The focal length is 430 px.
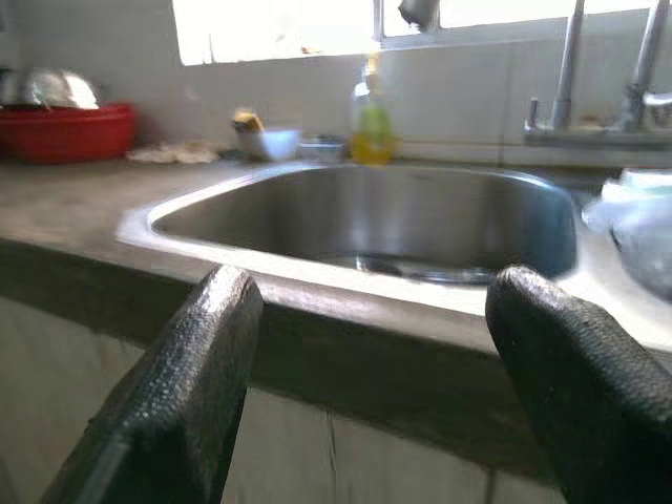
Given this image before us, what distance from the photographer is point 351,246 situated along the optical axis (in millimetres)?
790

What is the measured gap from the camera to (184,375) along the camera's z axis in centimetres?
6.2

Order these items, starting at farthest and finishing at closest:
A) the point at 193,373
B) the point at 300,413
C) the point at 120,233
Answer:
the point at 120,233
the point at 300,413
the point at 193,373

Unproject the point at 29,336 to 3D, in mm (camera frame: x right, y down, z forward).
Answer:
(-369, 110, 512)

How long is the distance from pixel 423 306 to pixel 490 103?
21.38 inches

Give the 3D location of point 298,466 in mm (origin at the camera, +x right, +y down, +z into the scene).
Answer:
(-30, 181, 347)

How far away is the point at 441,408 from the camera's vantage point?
238 mm

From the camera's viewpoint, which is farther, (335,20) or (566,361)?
(335,20)

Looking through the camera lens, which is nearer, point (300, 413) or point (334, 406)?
point (334, 406)

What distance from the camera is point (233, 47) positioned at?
3.410 ft

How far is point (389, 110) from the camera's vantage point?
2.442ft

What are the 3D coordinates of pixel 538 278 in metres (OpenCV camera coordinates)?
(0.043, 0.007, 0.091)

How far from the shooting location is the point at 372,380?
0.828 ft

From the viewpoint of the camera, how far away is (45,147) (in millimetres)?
861

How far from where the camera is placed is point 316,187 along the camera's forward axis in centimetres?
74.5

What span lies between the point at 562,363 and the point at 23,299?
0.516 m

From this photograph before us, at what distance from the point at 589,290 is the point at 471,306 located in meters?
0.092

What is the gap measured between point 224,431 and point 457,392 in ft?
0.607

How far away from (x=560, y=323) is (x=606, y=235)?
356 mm

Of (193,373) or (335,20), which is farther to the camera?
(335,20)

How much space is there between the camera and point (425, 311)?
253 millimetres

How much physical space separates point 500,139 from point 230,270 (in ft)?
2.284

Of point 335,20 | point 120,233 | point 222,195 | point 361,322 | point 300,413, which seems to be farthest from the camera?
point 335,20
